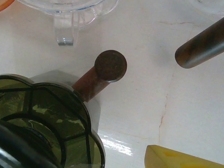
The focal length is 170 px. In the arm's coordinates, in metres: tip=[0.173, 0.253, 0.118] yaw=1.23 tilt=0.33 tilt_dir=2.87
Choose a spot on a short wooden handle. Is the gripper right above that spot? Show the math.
Short wooden handle: at (103, 72)
Going straight down, the gripper lands at: (93, 145)
Error right in the picture ≈ 0.006 m
Error up in the picture ≈ 0.043 m
Picture right, in the arm's axes = (cos(yaw), sin(yaw)) = (cos(1.23), sin(1.23)) = (0.334, 0.942)
Picture up, in the arm's axes = (-sin(yaw), cos(yaw)) = (-0.942, 0.334)
Move = error right × picture right + error up × picture up = 0.006 × (0.334, 0.942) + 0.043 × (-0.942, 0.334) = (-0.039, 0.020) m
New position = tip + move = (0.173, 0.253) + (-0.039, 0.020) = (0.134, 0.273) m
Distance to move = √((-0.039)² + 0.020²) = 0.044 m
Lined up (within 0.02 m)? 0.044 ≥ 0.02, so no
